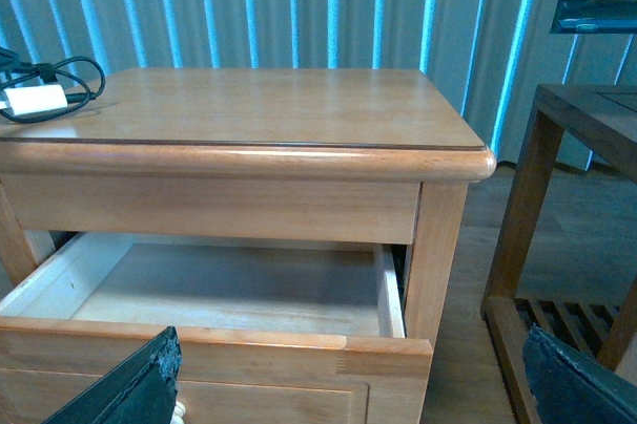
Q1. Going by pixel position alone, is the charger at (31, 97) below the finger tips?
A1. No.

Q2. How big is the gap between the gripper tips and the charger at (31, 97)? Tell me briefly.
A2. The Euclidean distance from the gripper fingertips to the charger at (31, 97) is 40.9 centimeters.

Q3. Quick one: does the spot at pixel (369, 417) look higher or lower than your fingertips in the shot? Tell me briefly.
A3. In the shot, the spot at pixel (369, 417) appears lower than the fingertips.

